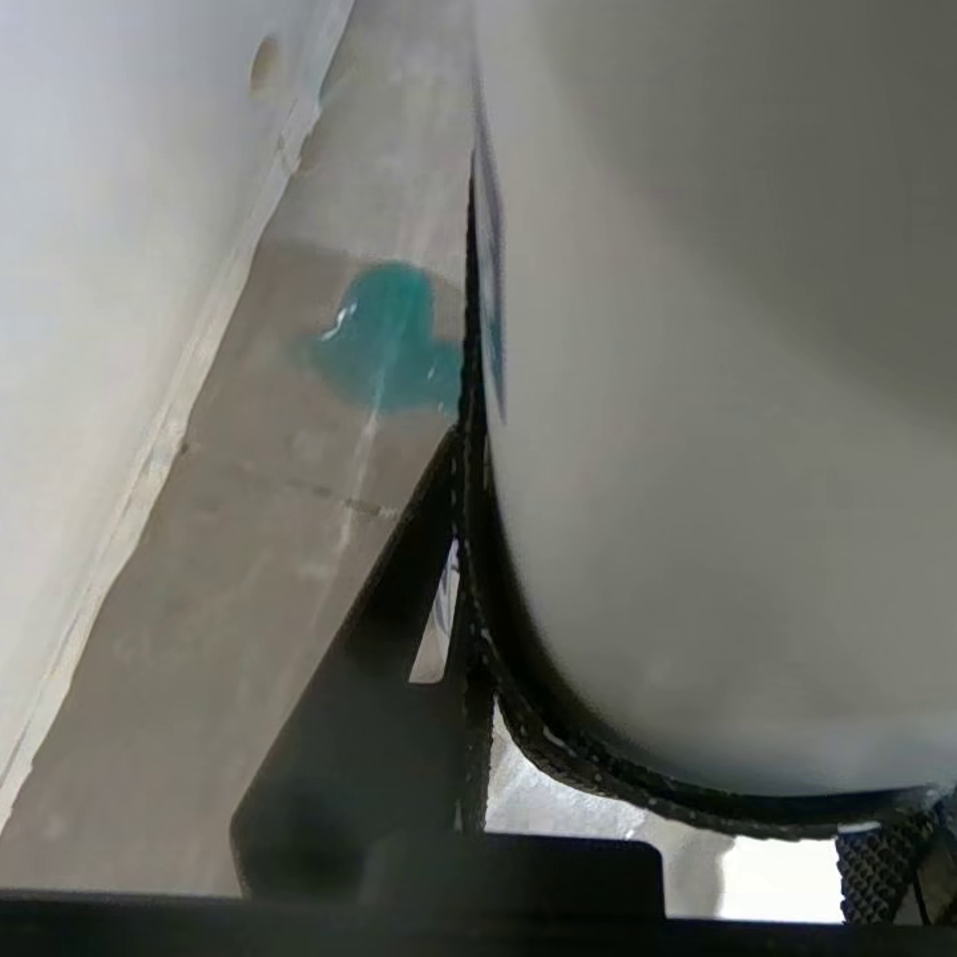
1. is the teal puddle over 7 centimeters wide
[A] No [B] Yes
A
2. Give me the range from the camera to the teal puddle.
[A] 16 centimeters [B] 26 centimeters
B
